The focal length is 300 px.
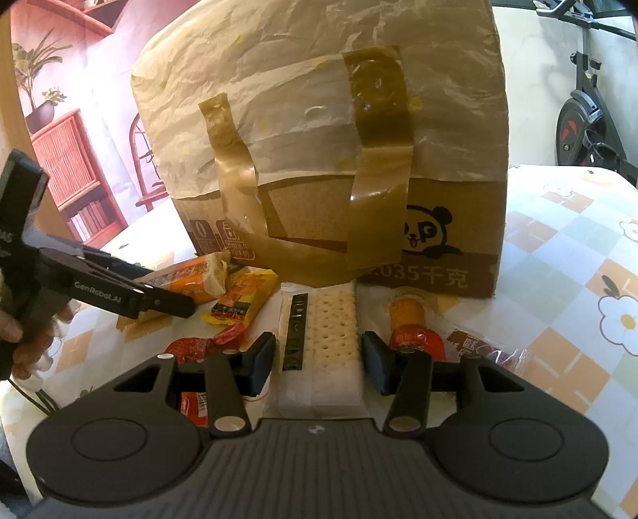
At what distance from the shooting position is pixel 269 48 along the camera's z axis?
0.429 ft

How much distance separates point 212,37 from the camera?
0.137 m

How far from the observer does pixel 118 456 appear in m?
0.039

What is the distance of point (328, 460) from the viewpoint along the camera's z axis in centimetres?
4.6

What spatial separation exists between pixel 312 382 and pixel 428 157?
0.118 m

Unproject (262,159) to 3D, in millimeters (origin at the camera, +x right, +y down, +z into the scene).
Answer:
(-36, -69, 182)

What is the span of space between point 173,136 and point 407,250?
20.2 cm

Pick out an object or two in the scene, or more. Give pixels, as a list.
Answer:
- exercise bike (585,120)

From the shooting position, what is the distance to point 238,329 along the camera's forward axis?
19.5 cm

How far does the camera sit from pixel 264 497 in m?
0.037

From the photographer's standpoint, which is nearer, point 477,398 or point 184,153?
point 477,398

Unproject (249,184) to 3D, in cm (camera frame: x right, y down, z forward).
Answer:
(-4.7, -5.7, 19.6)

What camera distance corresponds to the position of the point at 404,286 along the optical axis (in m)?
0.195

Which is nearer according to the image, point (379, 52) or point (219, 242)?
point (379, 52)

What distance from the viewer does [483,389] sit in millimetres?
64

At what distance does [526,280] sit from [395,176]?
12.6 centimetres

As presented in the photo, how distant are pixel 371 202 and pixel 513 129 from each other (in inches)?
61.55

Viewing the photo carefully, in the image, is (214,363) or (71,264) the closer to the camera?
(214,363)
